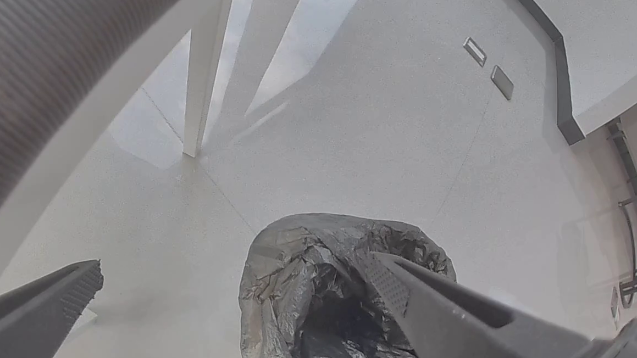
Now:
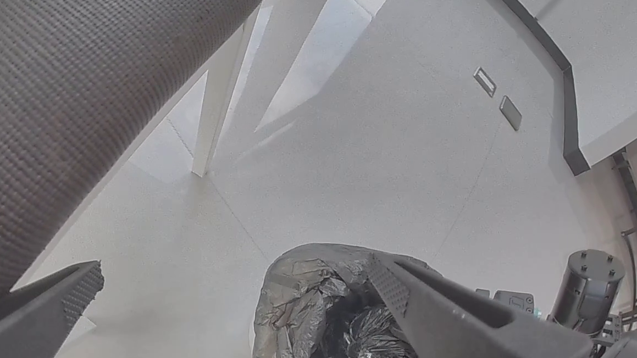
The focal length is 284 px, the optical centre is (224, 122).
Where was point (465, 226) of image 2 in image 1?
[464, 197]
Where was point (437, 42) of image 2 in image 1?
[427, 14]
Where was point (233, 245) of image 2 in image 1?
[227, 226]
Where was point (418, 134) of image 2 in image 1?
[411, 106]
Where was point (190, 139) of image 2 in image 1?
[178, 122]
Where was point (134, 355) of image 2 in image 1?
[134, 343]
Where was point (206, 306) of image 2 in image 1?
[204, 289]
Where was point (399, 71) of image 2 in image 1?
[389, 44]
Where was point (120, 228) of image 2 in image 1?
[112, 216]
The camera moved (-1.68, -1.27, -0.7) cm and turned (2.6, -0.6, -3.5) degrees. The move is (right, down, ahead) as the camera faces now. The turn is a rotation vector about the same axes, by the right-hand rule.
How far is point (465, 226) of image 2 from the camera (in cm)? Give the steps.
In image 1: (464, 197)
Lens distortion: too large to triangulate
Estimated depth ≈ 56.0 cm
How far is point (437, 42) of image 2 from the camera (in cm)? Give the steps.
In image 1: (427, 14)
Lens distortion: too large to triangulate
Estimated depth ≈ 92.0 cm
